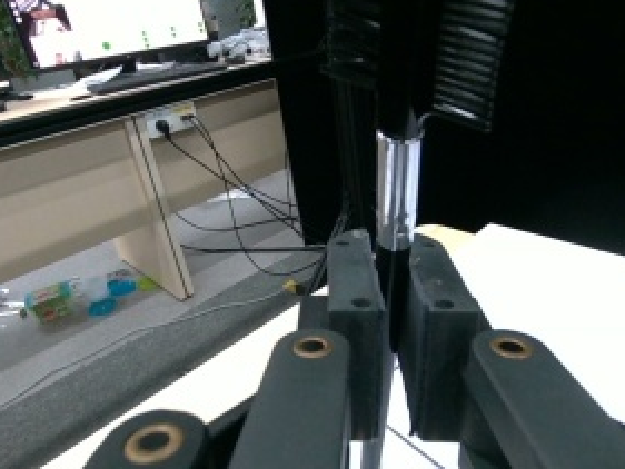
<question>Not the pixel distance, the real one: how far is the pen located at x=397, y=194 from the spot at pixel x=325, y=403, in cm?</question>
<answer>Approximately 4.5cm.</answer>
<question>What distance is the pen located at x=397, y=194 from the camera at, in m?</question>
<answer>Approximately 0.090m.</answer>
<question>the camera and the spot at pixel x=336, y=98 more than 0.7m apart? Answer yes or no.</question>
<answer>Yes.</answer>
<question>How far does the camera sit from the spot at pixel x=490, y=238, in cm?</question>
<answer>I'd estimate 54.3cm.</answer>
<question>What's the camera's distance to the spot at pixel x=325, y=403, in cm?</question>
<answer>I'd estimate 5.9cm.</answer>
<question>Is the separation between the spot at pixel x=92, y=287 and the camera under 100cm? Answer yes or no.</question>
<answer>No.</answer>
